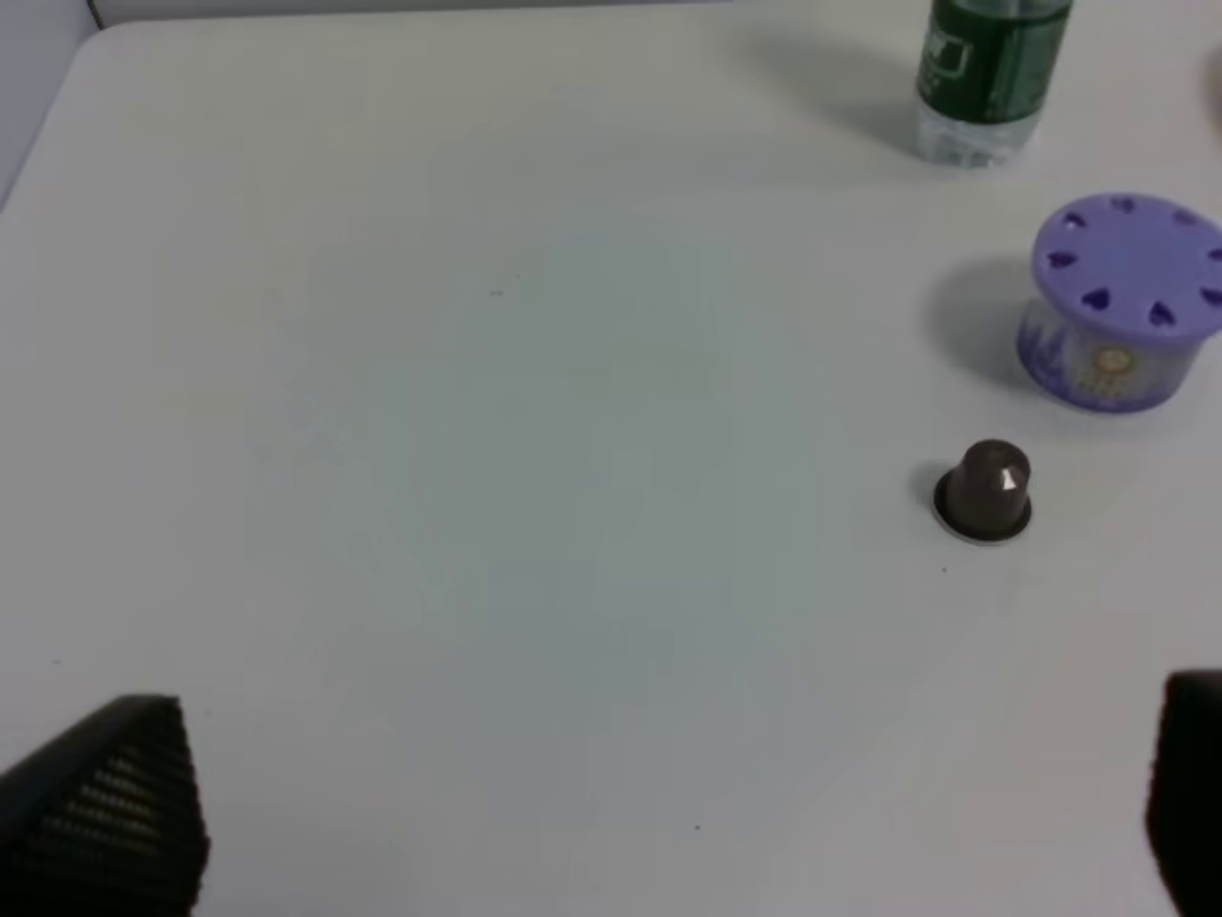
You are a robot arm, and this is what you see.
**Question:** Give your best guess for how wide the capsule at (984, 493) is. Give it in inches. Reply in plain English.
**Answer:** The real width of the capsule at (984, 493) is roughly 1.4 in.

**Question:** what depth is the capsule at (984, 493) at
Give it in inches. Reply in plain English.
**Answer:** Looking through the camera, the capsule at (984, 493) is about 16.4 in away.

